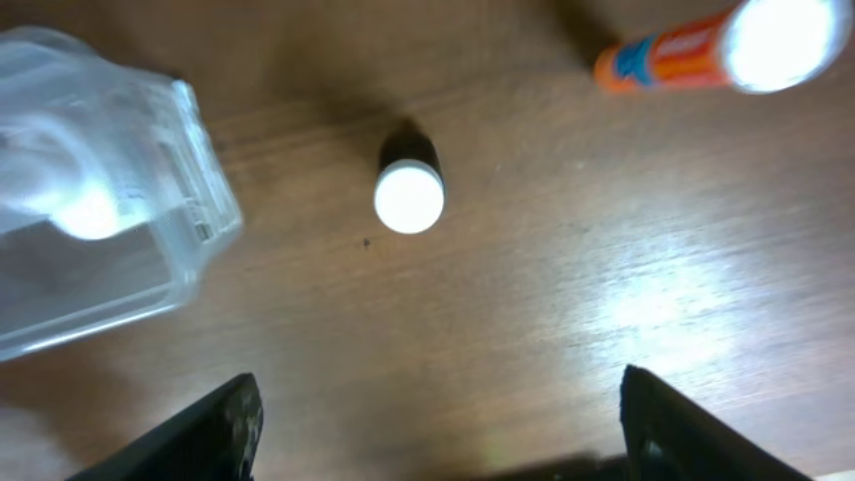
**Question:** I need the container at pixel (x=120, y=213) at the white cap at pixel (x=410, y=191). Do I move it left or right in the picture?
[A] left
[B] right
**Answer:** [B]

**Question:** Does 18 cm of forward motion undershoot the container at pixel (x=120, y=213), in terms of where the gripper's fingertips end up?
[A] Yes
[B] No
**Answer:** [B]

